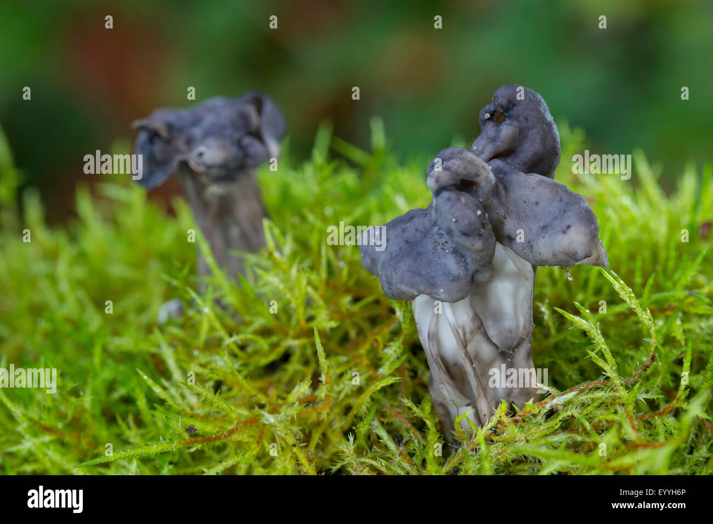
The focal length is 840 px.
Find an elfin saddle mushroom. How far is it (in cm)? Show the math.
Position in the image: (485, 255)
Opposite edges: (451, 440), (525, 90)
Apparent size = sqrt((525 - 451)^2 + (440 - 90)^2) = 358 px
Physical size ≈ 5.7 cm
Distance = focal length * physical size / apparent size = 840 * 5.7 / 358 = 13.4 cm
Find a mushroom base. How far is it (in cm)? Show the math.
Position in the image: (480, 343)
Opposite edges: (448, 441), (510, 249)
Apparent size = sqrt((510 - 448)^2 + (441 - 249)^2) = 202 px
Physical size ≈ 3.3 cm
Distance = focal length * physical size / apparent size = 840 * 3.3 / 202 = 13.7 cm
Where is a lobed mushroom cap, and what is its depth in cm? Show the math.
Position in the image: (210, 137)
Opposite edges: (135, 152), (284, 123)
Apparent size = sqrt((284 - 135)^2 + (152 - 123)^2) = 152 px
Physical size ≈ 3.2 cm
Distance = focal length * physical size / apparent size = 840 * 3.2 / 152 = 17.7 cm
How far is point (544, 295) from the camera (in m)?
0.163
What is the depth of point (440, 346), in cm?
13.8
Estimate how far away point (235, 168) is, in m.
0.173
